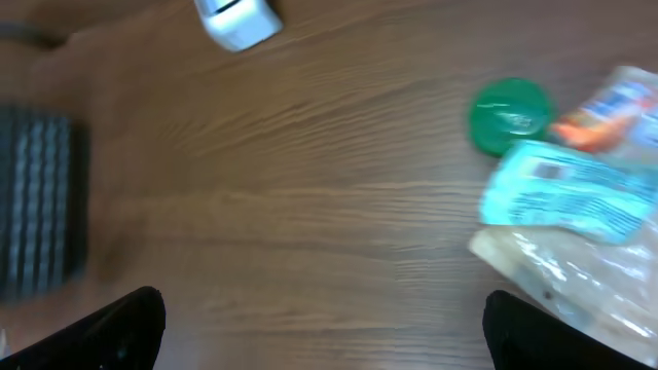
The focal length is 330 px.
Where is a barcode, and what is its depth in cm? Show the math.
Position in the image: (549, 171)
Opposite edges: (534, 169), (565, 173)
Size in the image = √((565 − 534)² + (173 − 169)²) = 31 px
Physical size ≈ 2.3 cm
Depth = focal length × physical size / size in the image = 330 × 2.3 / 31 = 24.5 cm
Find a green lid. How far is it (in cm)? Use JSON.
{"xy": [510, 116], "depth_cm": 26.8}
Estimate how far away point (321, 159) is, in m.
0.446
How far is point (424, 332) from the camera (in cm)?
36.6
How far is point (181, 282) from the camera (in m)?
0.545
